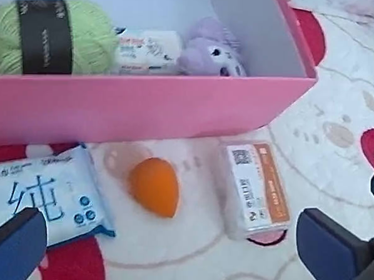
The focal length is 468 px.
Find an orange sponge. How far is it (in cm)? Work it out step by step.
Position in the image: (156, 193)
Edges: (153, 158), (153, 214)
Size in pixels = 214 - 158 = 56 px
Real size ~ 4.8 cm
Depth = focal length * real size / size in pixels = 468 * 4.8 / 56 = 40.1 cm
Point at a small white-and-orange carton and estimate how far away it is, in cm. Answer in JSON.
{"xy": [257, 192], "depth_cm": 41.6}
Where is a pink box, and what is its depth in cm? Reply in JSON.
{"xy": [137, 109], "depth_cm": 36.9}
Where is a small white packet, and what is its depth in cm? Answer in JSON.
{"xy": [150, 51], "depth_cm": 46.1}
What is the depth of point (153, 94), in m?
0.35
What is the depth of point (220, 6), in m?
0.55
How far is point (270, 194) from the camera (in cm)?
41.9
